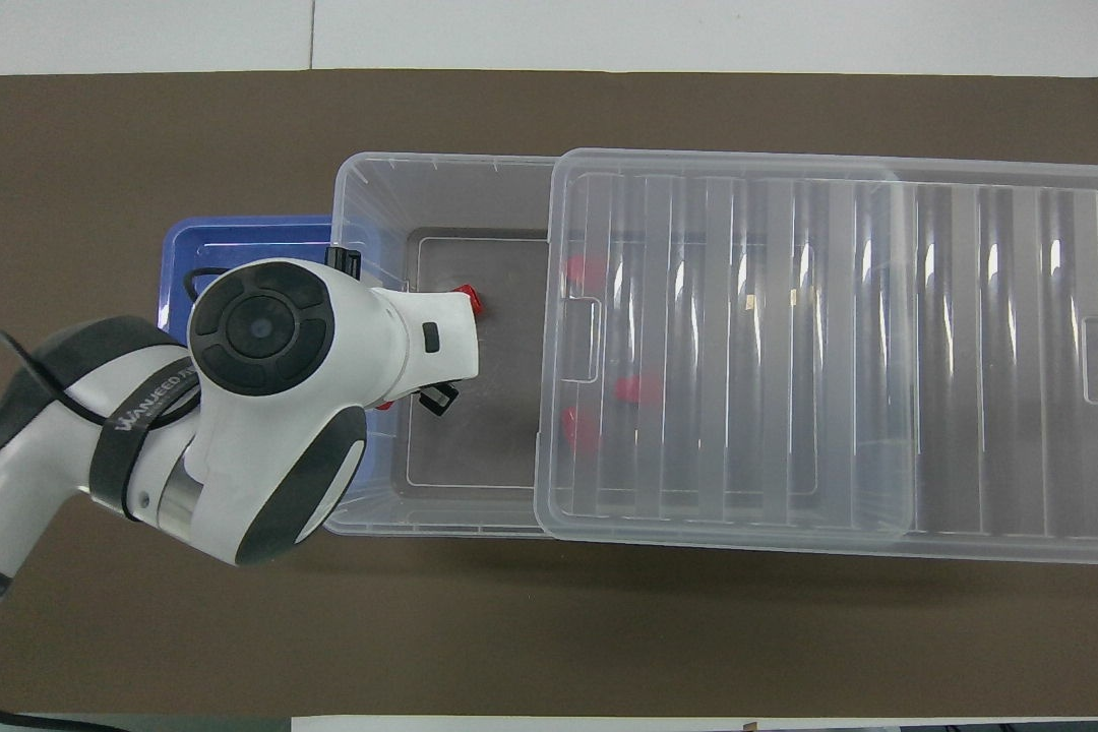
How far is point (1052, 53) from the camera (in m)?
0.91
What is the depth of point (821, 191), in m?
0.71
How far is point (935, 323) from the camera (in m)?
0.76
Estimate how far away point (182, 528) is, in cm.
37.2
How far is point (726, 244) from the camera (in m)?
0.69
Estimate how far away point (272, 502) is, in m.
0.37
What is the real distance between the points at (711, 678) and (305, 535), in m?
0.57
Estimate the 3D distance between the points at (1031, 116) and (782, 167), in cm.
43.2
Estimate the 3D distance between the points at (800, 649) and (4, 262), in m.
1.09
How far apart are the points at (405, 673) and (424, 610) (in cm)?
7.5
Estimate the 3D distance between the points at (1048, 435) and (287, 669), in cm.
85.3
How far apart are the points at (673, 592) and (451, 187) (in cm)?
57.0
